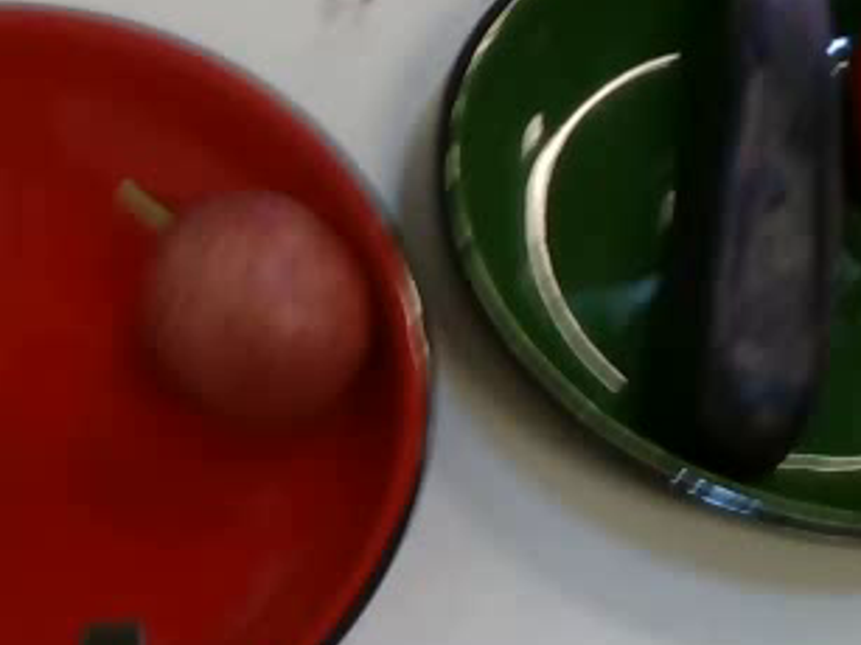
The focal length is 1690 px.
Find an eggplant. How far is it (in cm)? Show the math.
Pixel: (778, 186)
Endpoints: (716, 171), (841, 184)
Size in the image = √((841 - 716)² + (184 - 171)²) = 126 px
Physical size ≈ 3.6 cm
Distance = focal length · physical size / size in the image = 1690 · 3.6 / 126 = 48.3 cm
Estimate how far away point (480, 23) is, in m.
0.527
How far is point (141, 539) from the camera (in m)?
0.469
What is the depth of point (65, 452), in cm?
48.2
